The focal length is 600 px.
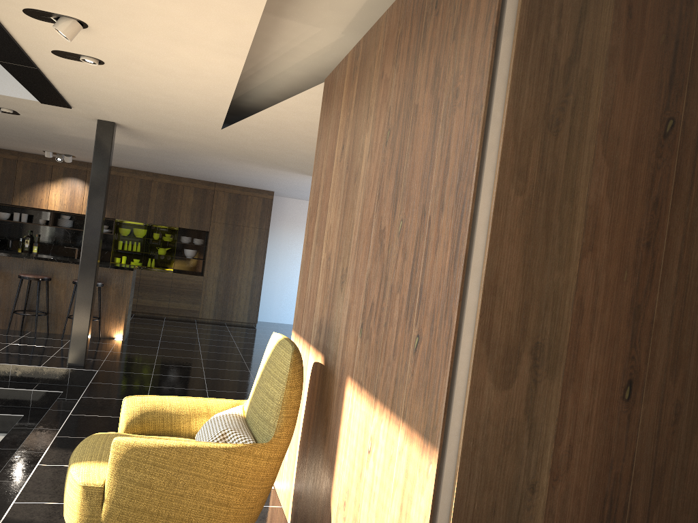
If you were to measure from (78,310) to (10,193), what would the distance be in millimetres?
5455

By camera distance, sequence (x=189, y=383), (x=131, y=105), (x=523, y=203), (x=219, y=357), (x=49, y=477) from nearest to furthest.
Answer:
(x=523, y=203)
(x=49, y=477)
(x=131, y=105)
(x=189, y=383)
(x=219, y=357)

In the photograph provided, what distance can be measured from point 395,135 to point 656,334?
1.20 m

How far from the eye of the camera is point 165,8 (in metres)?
3.11

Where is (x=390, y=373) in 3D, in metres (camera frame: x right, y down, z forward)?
(0.15, 0.37, 2.15)

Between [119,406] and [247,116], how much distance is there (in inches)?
136

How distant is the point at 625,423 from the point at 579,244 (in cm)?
58

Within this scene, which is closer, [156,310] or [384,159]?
[384,159]

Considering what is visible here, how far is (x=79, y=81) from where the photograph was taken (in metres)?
4.92

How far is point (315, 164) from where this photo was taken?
3.92m

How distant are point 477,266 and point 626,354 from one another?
57 centimetres

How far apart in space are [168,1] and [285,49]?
1.52 m

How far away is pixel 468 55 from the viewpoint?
185cm

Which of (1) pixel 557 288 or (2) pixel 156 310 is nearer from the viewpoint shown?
(1) pixel 557 288

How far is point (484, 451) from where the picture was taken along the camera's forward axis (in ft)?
5.73

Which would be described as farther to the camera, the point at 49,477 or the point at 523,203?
the point at 49,477

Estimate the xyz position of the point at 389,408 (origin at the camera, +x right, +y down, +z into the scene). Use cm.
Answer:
(14, 49, 213)

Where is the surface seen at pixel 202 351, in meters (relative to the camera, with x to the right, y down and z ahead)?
(-2.07, 1.14, 8.50)

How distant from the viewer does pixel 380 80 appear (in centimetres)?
273

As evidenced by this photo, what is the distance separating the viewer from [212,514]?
260cm

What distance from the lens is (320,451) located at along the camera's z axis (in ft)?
9.69

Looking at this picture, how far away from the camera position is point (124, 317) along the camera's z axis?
859 centimetres

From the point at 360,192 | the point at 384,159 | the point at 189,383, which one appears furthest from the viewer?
the point at 189,383
